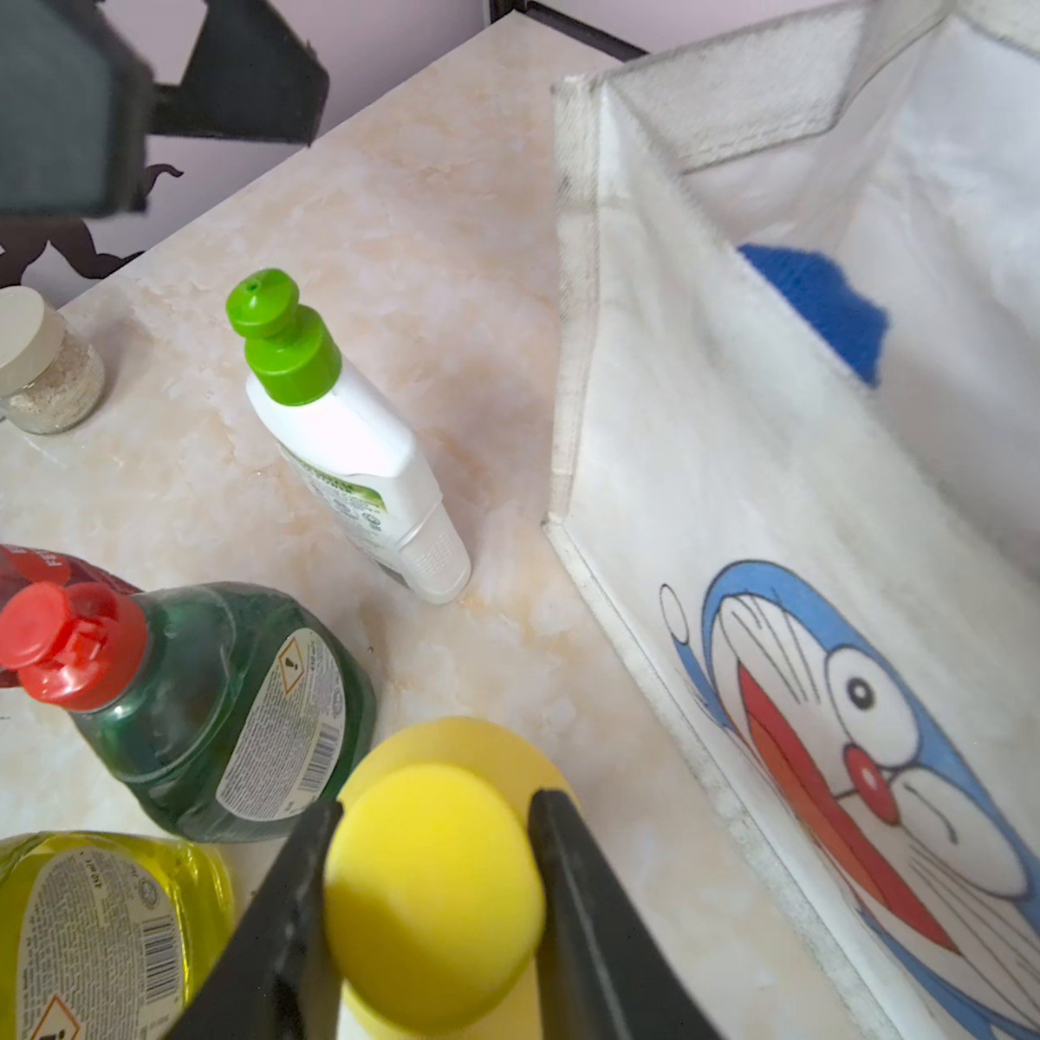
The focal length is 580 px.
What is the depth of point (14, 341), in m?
0.405
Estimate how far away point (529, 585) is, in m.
0.339
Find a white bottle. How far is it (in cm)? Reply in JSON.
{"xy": [341, 431], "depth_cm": 21.7}
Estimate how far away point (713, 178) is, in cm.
16.8
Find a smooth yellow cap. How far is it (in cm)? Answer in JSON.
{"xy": [434, 900], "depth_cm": 7.2}
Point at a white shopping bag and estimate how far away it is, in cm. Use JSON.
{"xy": [919, 529], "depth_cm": 9.5}
